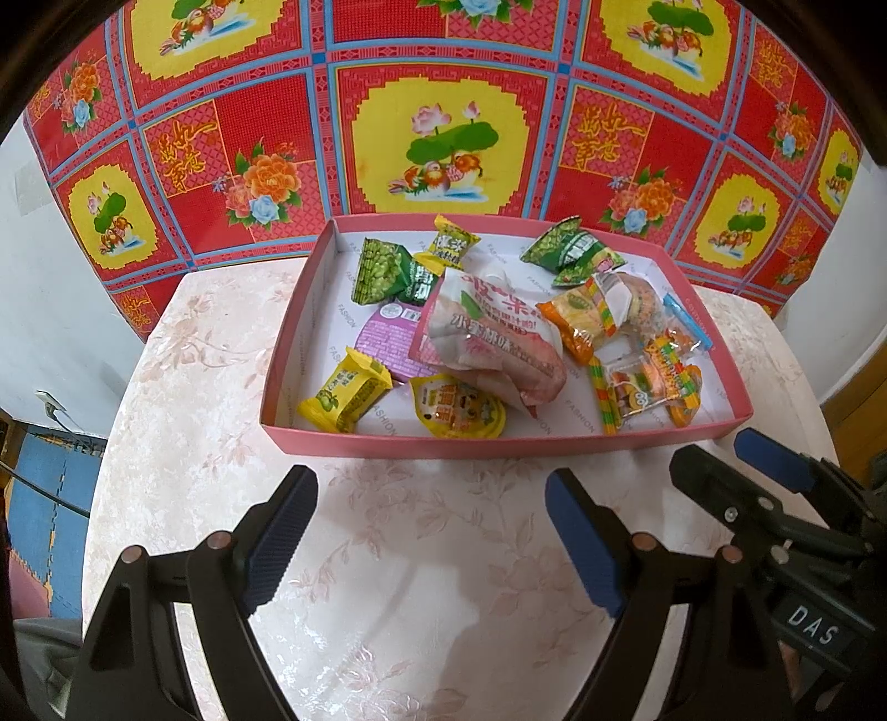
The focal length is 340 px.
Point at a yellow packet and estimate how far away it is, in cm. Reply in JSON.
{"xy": [358, 379], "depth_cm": 16.0}
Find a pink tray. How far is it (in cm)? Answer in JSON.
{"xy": [294, 441], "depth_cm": 14.2}
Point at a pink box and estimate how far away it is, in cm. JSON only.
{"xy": [300, 339], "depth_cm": 18.3}
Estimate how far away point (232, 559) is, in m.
0.06
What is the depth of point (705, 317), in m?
0.19
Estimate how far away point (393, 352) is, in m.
0.17
